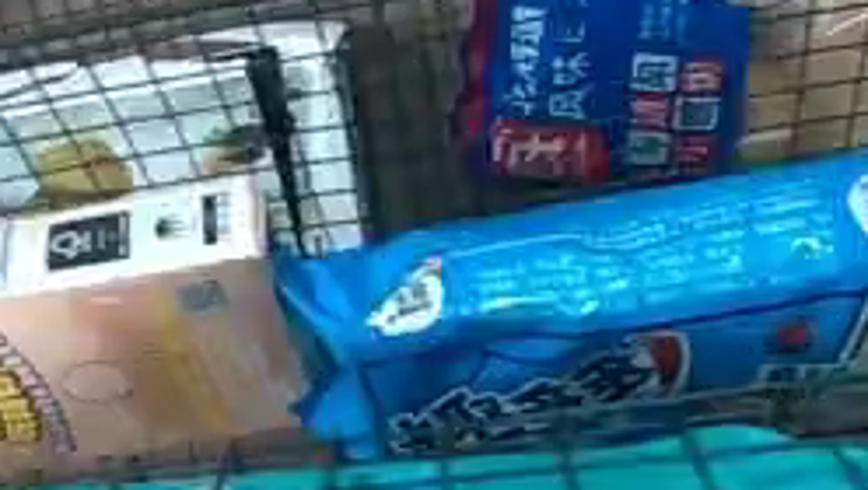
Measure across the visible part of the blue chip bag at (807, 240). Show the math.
Real size ≈ 4.8 cm
Edge pixels: (798, 165), (825, 376)
Size in pixels = √((825 - 798)² + (376 - 165)²) = 213 px
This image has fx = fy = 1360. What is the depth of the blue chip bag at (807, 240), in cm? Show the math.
Distance from the camera = focal length × real size / size in pixels = 1360 × 4.8 / 213 = 30.6 cm
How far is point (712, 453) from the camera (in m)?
0.141
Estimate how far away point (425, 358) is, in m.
0.313
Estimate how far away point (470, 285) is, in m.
0.307
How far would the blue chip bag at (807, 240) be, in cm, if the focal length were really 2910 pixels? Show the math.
Distance from the camera = focal length × real size / size in pixels = 2910 × 4.8 / 213 = 65.6 cm
